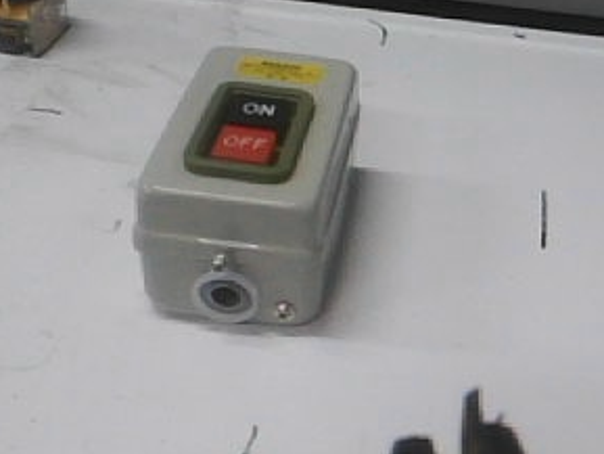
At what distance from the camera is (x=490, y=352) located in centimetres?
33.3

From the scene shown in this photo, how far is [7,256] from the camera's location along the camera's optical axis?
36.8 centimetres

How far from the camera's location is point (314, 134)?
34.1 centimetres

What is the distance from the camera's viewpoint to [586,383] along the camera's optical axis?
1.054ft

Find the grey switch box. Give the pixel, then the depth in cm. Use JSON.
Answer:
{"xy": [247, 183], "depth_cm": 31.9}

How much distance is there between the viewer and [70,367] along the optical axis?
32.6 centimetres

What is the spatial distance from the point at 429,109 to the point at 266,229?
0.534 ft

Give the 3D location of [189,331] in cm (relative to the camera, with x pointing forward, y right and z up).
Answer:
(33.8, -3.6, -3.4)

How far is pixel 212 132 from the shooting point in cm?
33.5

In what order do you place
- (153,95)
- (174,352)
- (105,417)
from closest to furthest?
(105,417), (174,352), (153,95)

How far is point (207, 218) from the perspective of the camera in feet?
1.038

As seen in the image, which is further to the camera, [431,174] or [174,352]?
[431,174]

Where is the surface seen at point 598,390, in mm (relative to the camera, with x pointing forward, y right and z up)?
(319, 94, -52)

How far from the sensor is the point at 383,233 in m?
0.384

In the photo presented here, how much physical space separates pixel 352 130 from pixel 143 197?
92 mm

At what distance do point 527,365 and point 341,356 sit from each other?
0.060 m

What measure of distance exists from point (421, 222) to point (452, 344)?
67 millimetres

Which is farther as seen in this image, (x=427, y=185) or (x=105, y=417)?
(x=427, y=185)
